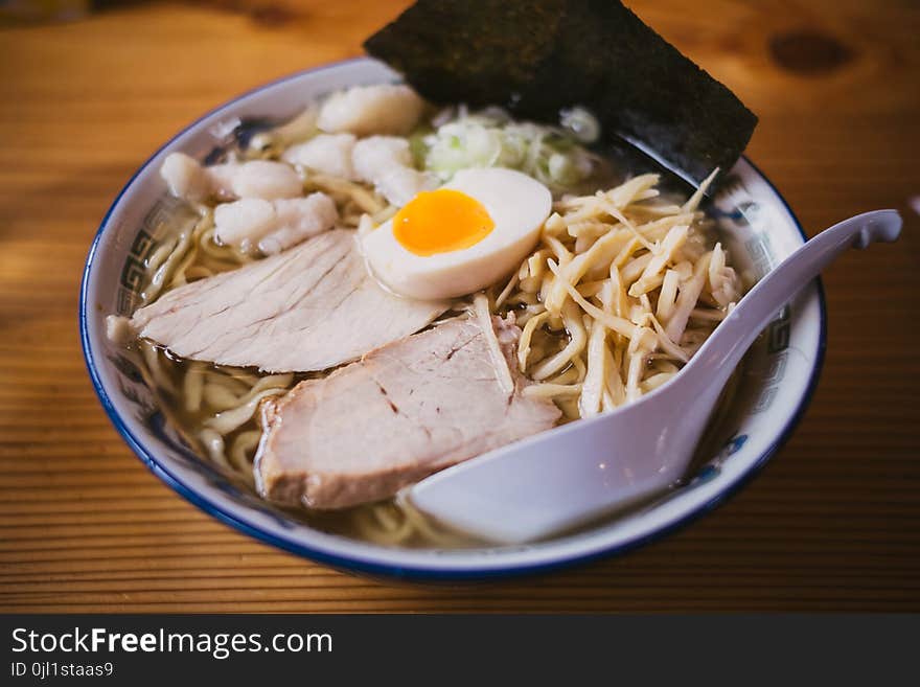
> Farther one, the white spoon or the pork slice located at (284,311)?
The pork slice.
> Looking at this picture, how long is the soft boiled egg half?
5.9 cm.
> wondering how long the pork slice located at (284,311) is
9.6 cm.
